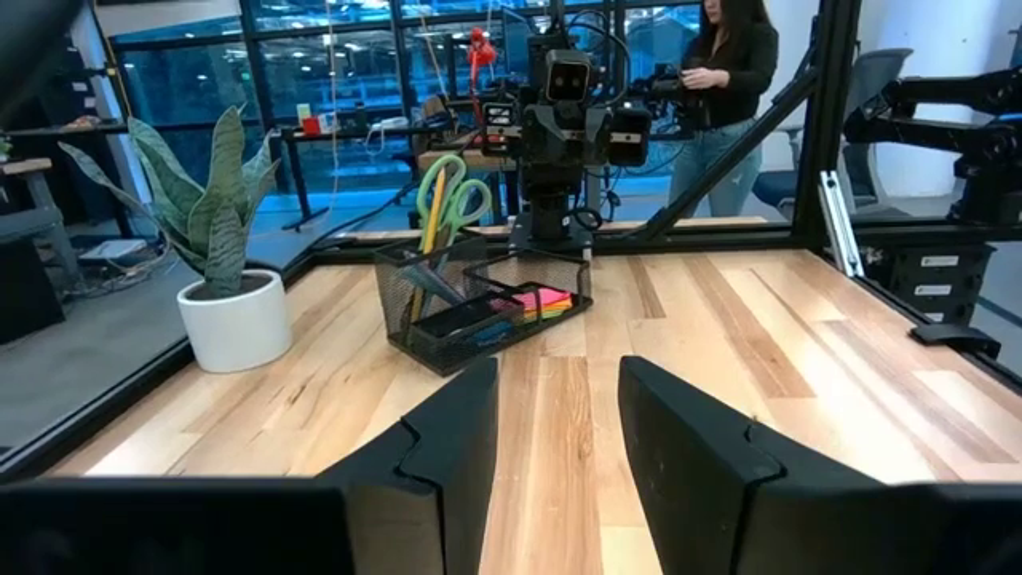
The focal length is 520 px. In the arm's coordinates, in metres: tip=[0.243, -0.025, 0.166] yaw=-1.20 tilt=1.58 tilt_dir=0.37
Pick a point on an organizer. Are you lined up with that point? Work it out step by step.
Organizer: at (479, 312)
Going straight down, the gripper lands: below the image
Gap right in the image ≈ -0.051 m
Gap up in the image ≈ 0.387 m
Image right, in the arm's axes = (cos(yaw), sin(yaw)) = (cos(-1.20), sin(-1.20)) = (0.362, -0.932)
Image up, in the arm's axes = (-sin(yaw), cos(yaw)) = (0.932, 0.362)
Move = gap right × image right + gap up × image up = -0.051 × (0.362, -0.932) + 0.387 × (0.932, 0.362) = (0.342, 0.188) m
Target = tip + move = (0.243, -0.025) + (0.342, 0.188) = (0.585, 0.163) m
Length of the move = √(0.342² + 0.188²) = 0.390 m
Lined up (within 0.02 m)? 0.390 ≥ 0.02, so no
